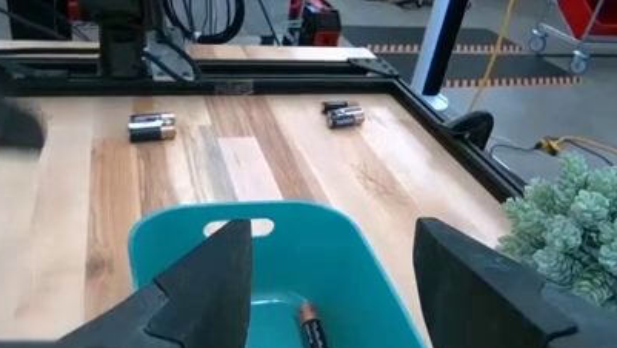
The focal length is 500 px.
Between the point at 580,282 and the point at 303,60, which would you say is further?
the point at 303,60

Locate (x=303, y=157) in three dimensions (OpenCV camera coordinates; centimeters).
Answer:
(-0.6, -1.8, 54.4)

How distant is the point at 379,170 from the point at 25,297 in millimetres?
356

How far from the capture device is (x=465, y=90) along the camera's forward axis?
2905mm

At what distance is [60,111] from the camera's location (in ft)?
1.774

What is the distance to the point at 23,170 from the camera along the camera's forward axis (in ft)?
1.464

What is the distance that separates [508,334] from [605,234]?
0.278 metres

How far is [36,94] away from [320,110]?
13.50 inches

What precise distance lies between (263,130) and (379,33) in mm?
3177

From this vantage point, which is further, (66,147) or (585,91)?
(585,91)

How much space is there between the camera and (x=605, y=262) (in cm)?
29.2

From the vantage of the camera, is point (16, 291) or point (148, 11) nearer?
point (16, 291)

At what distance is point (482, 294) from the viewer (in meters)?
0.076

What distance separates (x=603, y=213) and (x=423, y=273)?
25.1cm

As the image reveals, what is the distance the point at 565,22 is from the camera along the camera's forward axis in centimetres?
368.9

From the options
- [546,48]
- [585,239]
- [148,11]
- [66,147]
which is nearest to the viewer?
[585,239]

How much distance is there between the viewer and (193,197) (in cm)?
45.4

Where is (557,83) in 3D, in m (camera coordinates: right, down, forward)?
(1.627, -0.594, 3.336)

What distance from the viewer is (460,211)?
1.659ft

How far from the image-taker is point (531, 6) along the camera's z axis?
176.49 inches

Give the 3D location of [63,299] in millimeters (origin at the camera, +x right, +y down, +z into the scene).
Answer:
(-170, 87, 339)

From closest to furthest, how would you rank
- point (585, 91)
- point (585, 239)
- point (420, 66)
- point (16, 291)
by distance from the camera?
point (585, 239)
point (16, 291)
point (420, 66)
point (585, 91)

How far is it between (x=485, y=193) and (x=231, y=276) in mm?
500
